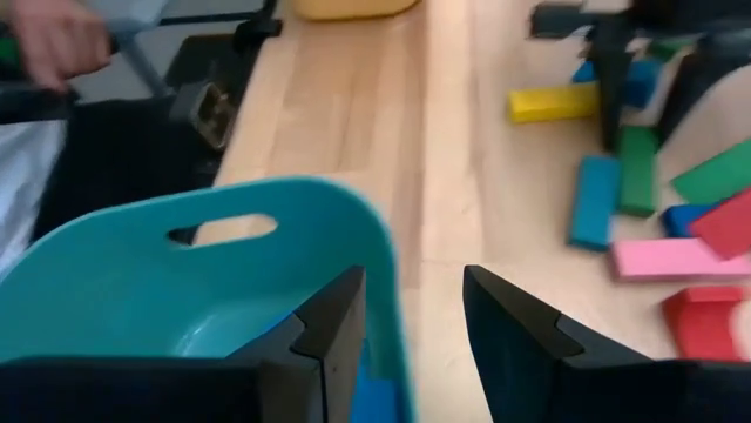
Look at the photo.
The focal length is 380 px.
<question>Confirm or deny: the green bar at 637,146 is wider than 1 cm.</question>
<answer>yes</answer>
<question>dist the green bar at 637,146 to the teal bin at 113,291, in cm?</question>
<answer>36.1 cm</answer>
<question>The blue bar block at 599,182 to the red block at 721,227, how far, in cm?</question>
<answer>7.4 cm</answer>
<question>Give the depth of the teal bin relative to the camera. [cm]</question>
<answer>21.0 cm</answer>
